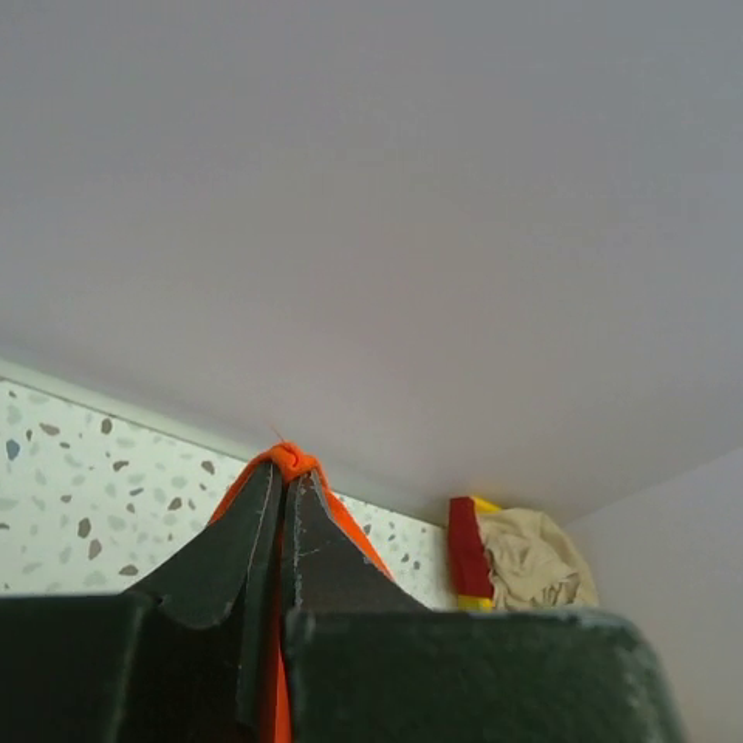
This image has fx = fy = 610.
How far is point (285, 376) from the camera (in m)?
0.677
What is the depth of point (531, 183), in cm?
49.2
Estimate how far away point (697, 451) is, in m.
0.850
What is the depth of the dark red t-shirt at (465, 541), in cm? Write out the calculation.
True size ≈ 14.6 cm
Endpoints: (458, 499), (474, 596)
Apparent size = √((474 - 458)² + (596 - 499)²) = 98 px
Distance from the camera = focal length · true size / apparent size = 610 · 14.6 / 98 = 90.9 cm
